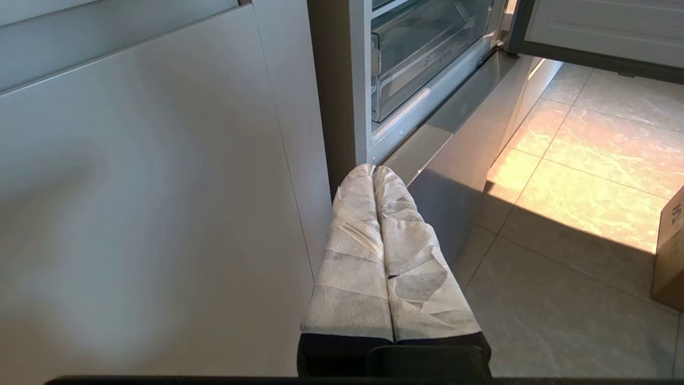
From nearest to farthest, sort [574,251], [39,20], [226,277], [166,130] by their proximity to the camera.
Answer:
[39,20] < [166,130] < [226,277] < [574,251]

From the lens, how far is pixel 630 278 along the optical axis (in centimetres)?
112.5

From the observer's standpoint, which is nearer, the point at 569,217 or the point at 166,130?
the point at 166,130

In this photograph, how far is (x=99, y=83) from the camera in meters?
0.20

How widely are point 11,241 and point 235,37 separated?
19.5cm

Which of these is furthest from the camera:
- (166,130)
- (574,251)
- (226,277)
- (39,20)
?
(574,251)

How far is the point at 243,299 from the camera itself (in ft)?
1.32

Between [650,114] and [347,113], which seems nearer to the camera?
[347,113]

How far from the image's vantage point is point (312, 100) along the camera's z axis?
0.36 m

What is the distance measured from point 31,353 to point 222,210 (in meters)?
0.16

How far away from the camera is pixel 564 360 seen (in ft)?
3.20

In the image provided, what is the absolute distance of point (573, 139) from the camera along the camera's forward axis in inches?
61.30

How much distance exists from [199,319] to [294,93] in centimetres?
24.7

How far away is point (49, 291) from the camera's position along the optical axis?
0.743 feet

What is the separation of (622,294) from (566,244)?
218mm

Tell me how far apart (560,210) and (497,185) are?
0.801 ft

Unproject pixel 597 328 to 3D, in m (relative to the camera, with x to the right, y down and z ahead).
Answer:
(0.762, 0.388, 1.026)

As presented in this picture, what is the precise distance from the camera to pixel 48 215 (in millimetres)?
209

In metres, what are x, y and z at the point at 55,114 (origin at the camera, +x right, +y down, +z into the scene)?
(-0.161, -0.047, 0.192)

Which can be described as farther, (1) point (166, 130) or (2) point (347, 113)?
(2) point (347, 113)

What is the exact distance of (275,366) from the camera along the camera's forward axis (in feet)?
1.75

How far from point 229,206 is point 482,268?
1.06 metres

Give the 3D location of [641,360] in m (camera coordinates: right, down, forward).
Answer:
(0.837, 0.454, 0.964)
